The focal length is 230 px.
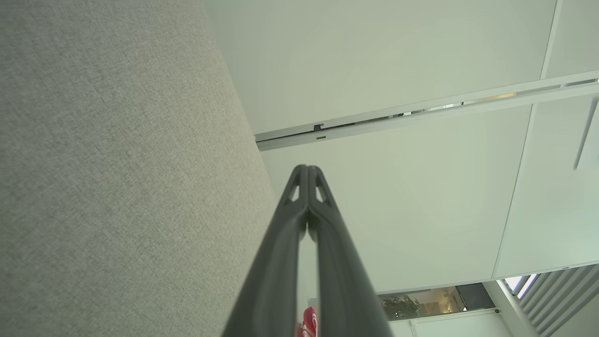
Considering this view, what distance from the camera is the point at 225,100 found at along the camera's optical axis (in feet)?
1.182

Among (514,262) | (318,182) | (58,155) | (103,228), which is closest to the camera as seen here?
(318,182)

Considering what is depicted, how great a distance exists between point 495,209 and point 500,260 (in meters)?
0.354

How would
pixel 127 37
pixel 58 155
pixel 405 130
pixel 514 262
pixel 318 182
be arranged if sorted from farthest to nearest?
pixel 514 262, pixel 405 130, pixel 127 37, pixel 58 155, pixel 318 182

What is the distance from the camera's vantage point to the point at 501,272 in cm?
111.2

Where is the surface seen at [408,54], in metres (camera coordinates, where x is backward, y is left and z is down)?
(-0.687, -0.333, -0.326)

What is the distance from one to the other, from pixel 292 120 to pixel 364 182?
38.6 cm

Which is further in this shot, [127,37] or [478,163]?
[478,163]

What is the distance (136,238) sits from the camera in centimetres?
17.4

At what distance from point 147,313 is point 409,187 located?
36.96 inches

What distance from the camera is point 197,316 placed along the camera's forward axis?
222 mm

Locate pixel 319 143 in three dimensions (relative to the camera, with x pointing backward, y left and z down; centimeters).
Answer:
(-85.7, -7.8, -6.4)

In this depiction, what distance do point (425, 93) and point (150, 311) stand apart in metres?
0.850

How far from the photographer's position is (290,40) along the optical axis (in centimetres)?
68.8

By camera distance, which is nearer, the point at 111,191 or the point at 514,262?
the point at 111,191

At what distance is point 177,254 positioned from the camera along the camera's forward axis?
21.0cm

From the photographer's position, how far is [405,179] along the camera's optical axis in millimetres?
906

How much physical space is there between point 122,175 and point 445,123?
89.7 centimetres

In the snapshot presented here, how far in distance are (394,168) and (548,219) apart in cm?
75.1

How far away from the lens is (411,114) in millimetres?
777

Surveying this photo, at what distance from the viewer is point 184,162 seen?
9.33 inches

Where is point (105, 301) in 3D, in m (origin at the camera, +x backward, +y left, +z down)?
(-0.146, 0.130, 0.095)

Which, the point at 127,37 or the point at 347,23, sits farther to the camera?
the point at 347,23
